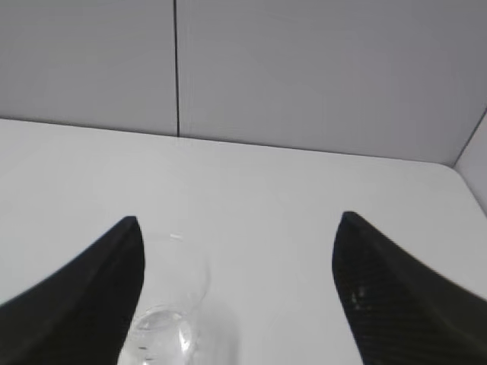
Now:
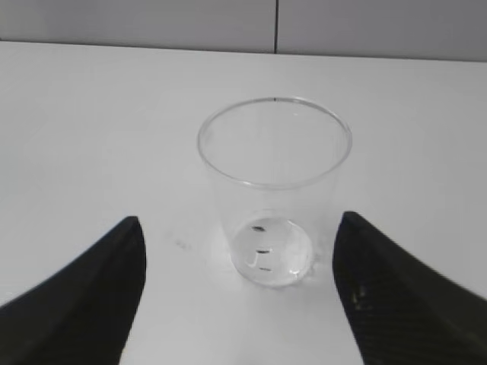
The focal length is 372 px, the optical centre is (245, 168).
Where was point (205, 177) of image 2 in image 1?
hidden
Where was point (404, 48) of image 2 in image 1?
[280, 139]
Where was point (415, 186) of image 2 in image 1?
[272, 277]
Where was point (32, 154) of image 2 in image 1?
out of view
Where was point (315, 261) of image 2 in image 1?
[195, 350]
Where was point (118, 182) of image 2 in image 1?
[25, 283]
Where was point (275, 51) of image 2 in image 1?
[178, 134]
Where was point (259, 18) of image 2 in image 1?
[161, 109]
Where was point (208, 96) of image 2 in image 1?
[113, 186]
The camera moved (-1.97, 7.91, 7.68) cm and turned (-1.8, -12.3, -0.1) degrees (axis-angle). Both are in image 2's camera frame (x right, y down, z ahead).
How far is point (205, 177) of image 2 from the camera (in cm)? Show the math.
In image 1: hidden, so can't triangulate
Estimated depth ≈ 28.7 cm
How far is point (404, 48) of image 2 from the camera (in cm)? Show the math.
In image 1: (280, 139)
Lens distortion: small
Corrected for the turn = (280, 139) rotated by (1.8, 12.3, 0.1) degrees = (364, 126)
Disparity in y = 126 − 48 = 78 px
Pixels from centre = 126 − 168 = -42 px
Depth = (focal length × move down − pixels from centre × move ahead) / disparity = (372 × 7.91 − (-42) × 7.68) / 78 = (2942.52 − (-322.56)) / 78 = 3265.08 / 78 = 41.9 cm
